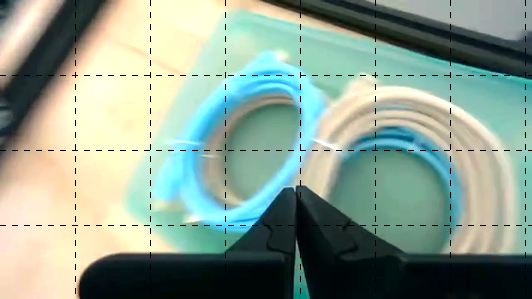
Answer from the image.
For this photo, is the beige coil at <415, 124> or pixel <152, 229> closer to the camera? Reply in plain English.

Pretty sure it's the beige coil at <415, 124>.

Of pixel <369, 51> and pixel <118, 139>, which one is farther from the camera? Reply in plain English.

Pixel <118, 139> sits farther back.

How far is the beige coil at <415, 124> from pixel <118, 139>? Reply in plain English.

About 11.5 inches apart.

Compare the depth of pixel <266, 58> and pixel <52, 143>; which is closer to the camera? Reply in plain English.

Pixel <266, 58>, by the look of it.

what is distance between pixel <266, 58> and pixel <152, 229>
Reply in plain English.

Looks like 7.9 inches.

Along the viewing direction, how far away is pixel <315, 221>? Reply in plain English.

It's about 2.9 inches away.

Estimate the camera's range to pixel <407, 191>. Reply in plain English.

Depth: 7.7 inches.

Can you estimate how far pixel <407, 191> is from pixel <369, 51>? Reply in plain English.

Just about 5.0 inches.

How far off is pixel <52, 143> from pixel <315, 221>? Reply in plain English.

It's about 15.0 inches.

